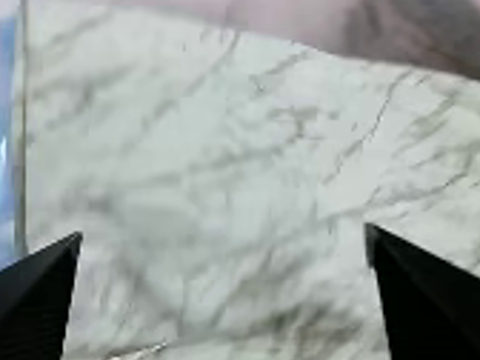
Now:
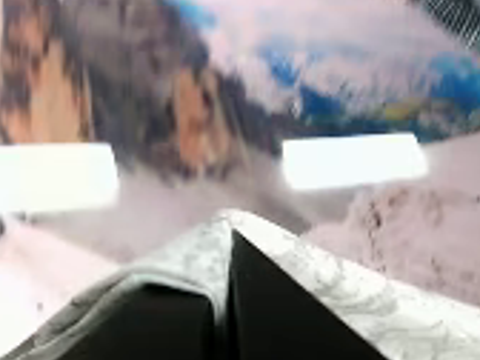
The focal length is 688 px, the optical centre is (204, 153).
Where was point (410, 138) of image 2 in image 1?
out of view
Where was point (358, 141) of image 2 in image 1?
out of view
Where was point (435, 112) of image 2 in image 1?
out of view
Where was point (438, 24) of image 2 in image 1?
out of view
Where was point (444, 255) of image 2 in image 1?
out of view
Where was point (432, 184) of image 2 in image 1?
out of view
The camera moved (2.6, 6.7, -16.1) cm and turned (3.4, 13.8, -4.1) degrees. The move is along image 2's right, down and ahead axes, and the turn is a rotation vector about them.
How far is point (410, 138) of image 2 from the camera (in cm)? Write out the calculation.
Same point in image 1: out of view, so can't triangulate
Estimated depth ~ 90.1 cm
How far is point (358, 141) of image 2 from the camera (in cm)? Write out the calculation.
Same point in image 1: out of view, so can't triangulate
Estimated depth ~ 84.1 cm
